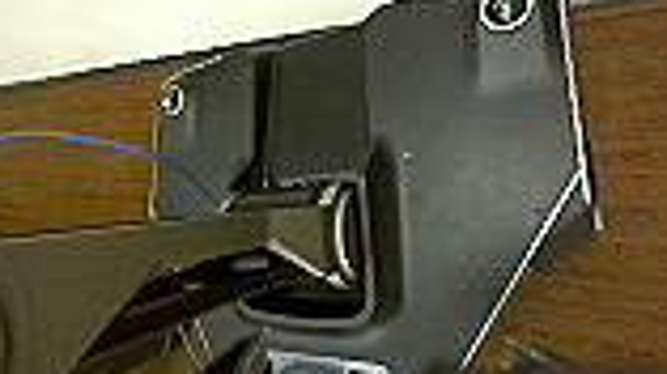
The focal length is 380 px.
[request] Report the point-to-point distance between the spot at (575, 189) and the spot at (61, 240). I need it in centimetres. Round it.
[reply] 43cm.
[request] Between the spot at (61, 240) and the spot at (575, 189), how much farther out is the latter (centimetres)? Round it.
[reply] 20cm.
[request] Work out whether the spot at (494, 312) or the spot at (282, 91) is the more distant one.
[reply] The spot at (282, 91).
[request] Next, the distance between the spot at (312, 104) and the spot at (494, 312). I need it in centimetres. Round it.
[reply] 38cm.
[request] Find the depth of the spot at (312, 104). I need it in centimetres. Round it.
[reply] 59cm.
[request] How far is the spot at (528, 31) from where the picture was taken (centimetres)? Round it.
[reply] 42cm.
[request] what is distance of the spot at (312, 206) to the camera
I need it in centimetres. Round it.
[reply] 41cm.
